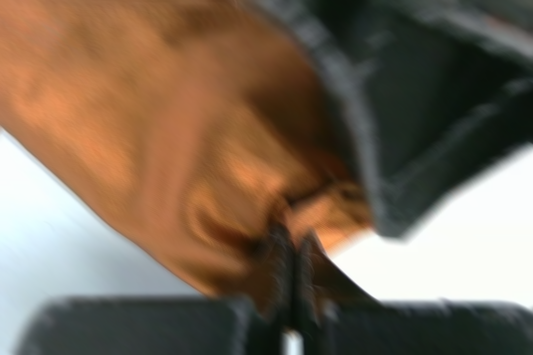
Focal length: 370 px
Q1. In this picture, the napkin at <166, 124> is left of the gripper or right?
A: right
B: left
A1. B

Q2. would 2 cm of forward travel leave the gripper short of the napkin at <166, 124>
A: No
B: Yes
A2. B

